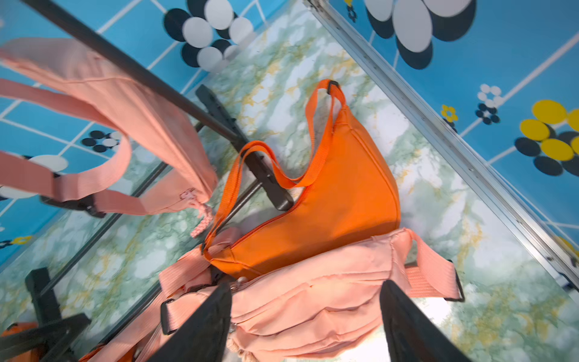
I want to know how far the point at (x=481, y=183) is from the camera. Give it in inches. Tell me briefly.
From the lens, the point at (x=481, y=183) is about 12.0 inches away.
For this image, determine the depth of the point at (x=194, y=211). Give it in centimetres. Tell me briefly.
The point at (x=194, y=211) is at a depth of 40.4 centimetres.
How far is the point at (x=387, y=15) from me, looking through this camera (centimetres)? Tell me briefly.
The distance between the lens and the point at (x=387, y=15) is 34.5 centimetres.
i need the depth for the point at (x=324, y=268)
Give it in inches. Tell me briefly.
The camera is separated from the point at (x=324, y=268) by 10.3 inches.
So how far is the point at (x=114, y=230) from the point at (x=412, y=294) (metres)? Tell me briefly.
The real-world distance between the point at (x=114, y=230) and the point at (x=412, y=294) is approximately 0.583 metres.
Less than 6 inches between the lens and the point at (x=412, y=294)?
No
